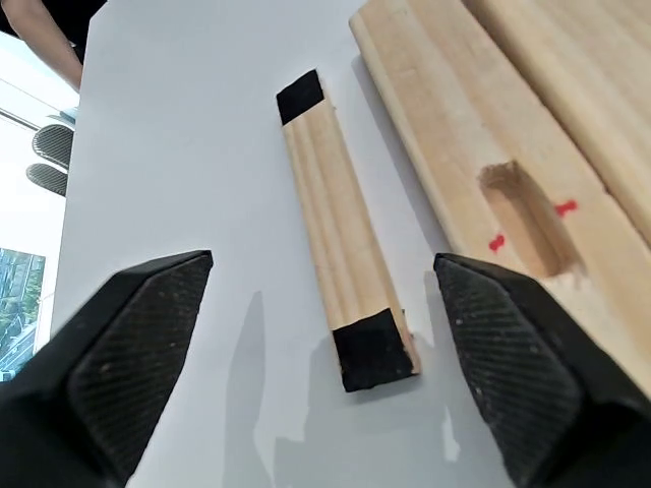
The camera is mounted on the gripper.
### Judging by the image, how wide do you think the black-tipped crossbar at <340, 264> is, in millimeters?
about 27 mm

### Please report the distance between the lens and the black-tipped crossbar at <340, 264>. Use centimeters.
about 12.5 cm

